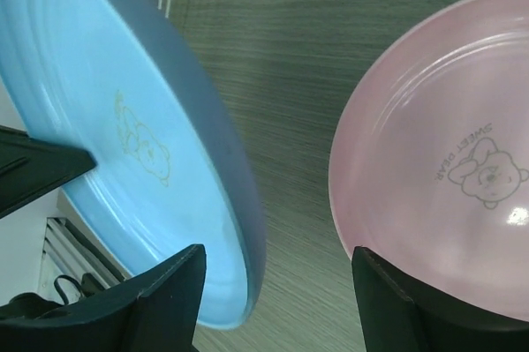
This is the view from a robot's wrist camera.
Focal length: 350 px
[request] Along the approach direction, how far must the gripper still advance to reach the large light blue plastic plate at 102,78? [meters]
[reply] Around 0.077 m.
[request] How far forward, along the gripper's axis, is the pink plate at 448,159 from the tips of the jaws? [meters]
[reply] Around 0.089 m.
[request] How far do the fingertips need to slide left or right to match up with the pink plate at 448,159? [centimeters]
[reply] 11.0 cm right.
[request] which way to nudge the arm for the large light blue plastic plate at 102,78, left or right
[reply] Left.
